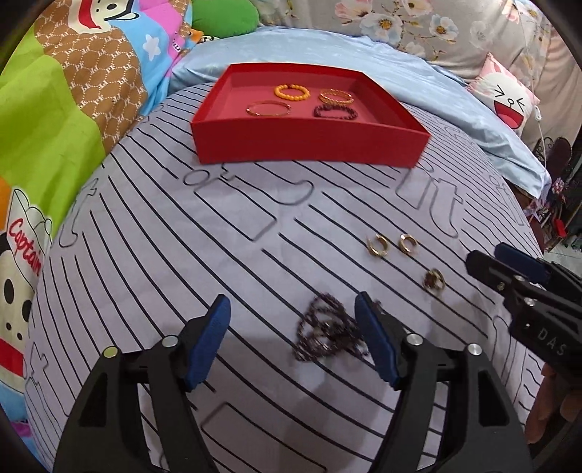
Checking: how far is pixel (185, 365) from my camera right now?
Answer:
Roughly 2.5 inches.
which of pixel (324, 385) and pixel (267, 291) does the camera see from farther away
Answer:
Pixel (267, 291), it's more distant.
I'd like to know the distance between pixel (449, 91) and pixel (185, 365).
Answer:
Estimated: 35.3 inches.
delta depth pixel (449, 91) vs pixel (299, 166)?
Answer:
11.2 inches.
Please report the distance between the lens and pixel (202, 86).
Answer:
Roughly 13.4 inches.
